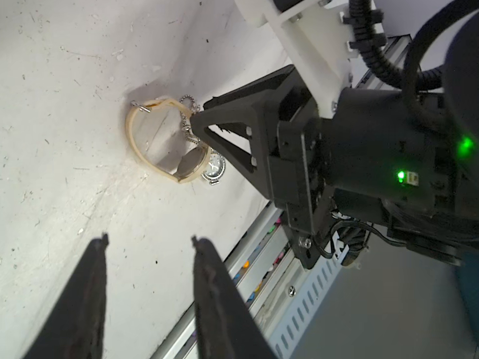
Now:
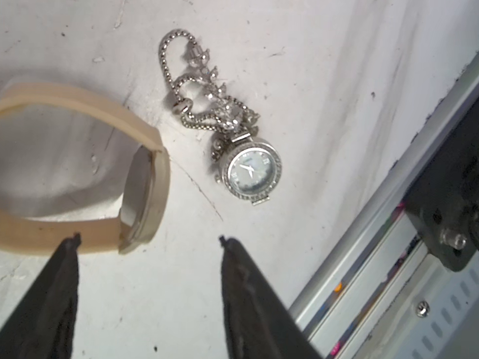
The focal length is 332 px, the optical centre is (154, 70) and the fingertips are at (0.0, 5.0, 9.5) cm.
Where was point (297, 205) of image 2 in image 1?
[229, 199]
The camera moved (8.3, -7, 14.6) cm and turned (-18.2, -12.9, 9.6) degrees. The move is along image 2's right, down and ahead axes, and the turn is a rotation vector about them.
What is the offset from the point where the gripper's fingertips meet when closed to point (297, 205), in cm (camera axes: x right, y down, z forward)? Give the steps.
In image 1: (229, 199)
Lens distortion: small
With the camera's turn undone = (229, 199) rotated by (18.2, 12.9, -9.6) degrees = (318, 73)
Disparity in y = 73 − 205 = -132 px
Pixels from centre = 73 − 70 = 3 px
Depth = (focal length × move down − pixels from centre × move ahead) ÷ disparity = (332 × (-7) − 3 × 14.6) ÷ (-132) = (-2324 − 43.8) ÷ (-132) = -2367.8 ÷ (-132) = 17.9 cm
Right of the camera ≈ 7.7 cm
Down from the camera ≈ 6.8 cm
Offset = (right, down, depth) − fingertips = (7.7, 6.8, 17.9) − (0.0, 5.0, 9.5) = (7.7, 1.8, 8.4) cm
Would the fingertips close on that exact spot? no
